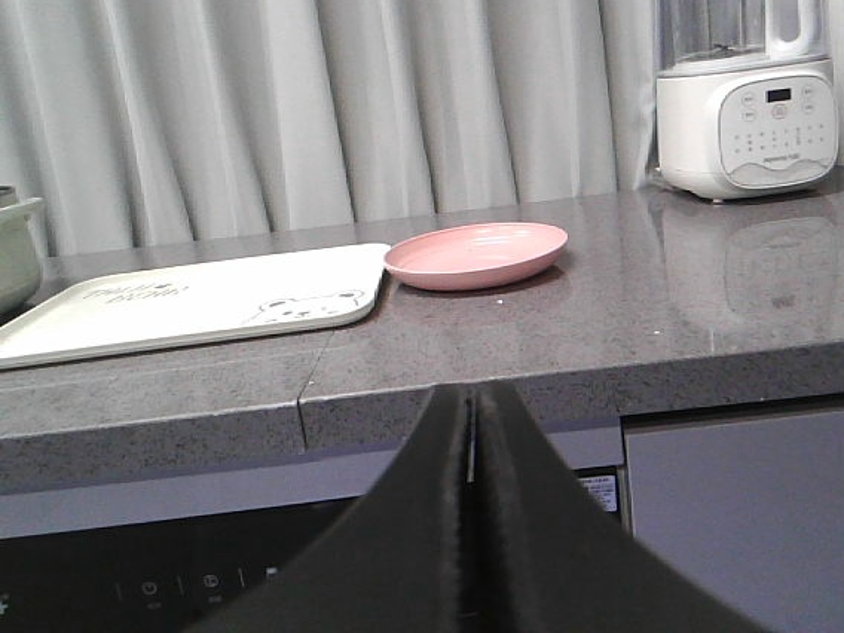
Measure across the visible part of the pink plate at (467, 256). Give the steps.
Actual size ≈ 19.4 cm
Opposite edges: (385, 265), (564, 247)
Size in pixels = √((564 − 385)² + (265 − 247)²) = 180 px
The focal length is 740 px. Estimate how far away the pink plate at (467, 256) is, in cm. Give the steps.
Distance = focal length × actual size / size in pixels = 740 × 19.4 / 180 = 79.8 cm
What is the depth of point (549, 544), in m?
0.073
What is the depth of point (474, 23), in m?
1.072
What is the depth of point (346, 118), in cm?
112.7
